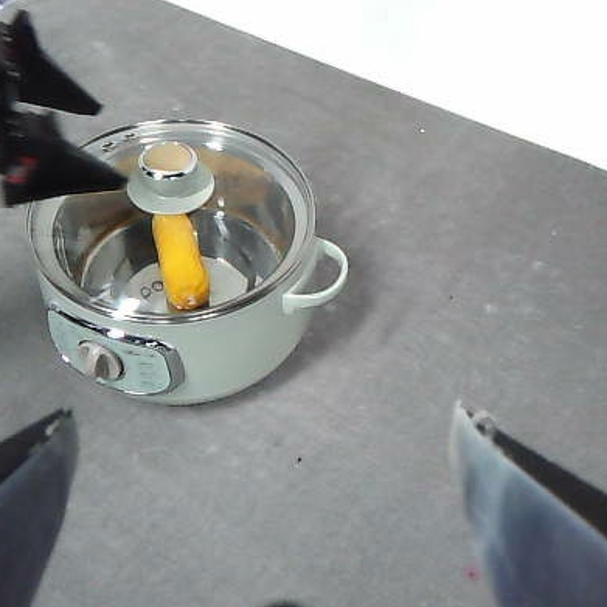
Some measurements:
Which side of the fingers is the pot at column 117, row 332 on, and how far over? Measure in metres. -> 0.119 metres to the left.
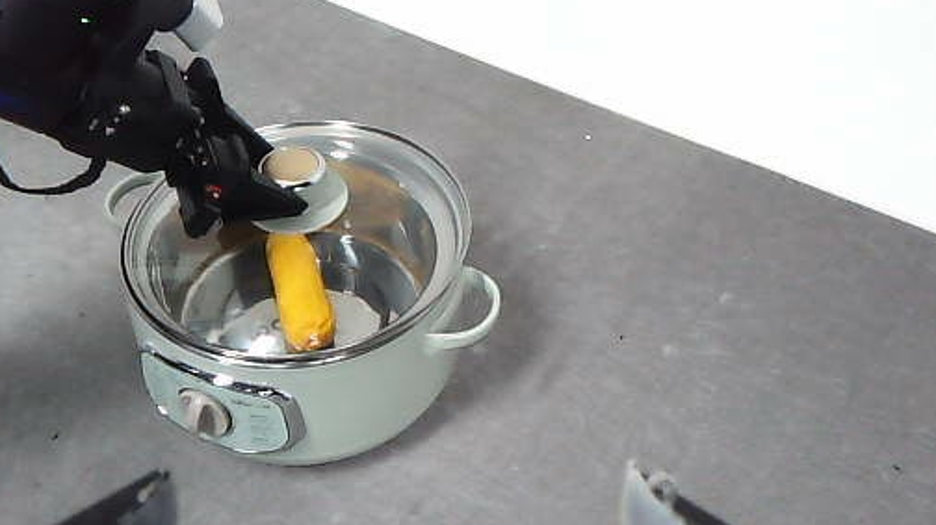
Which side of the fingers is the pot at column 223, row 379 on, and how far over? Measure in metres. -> 0.119 metres to the left.
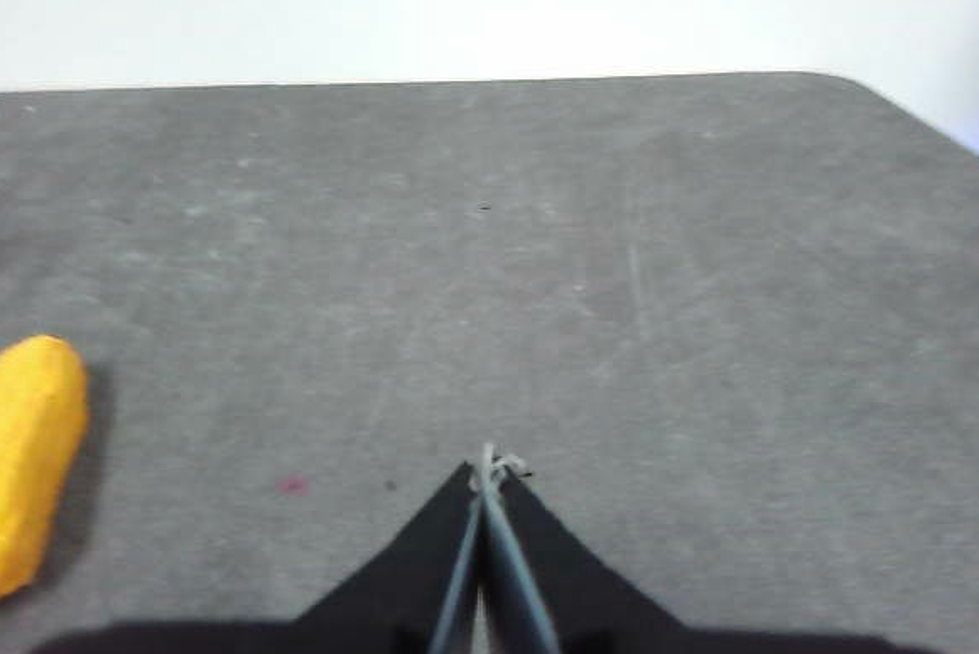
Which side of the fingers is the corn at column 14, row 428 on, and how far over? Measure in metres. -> 0.169 metres to the left.
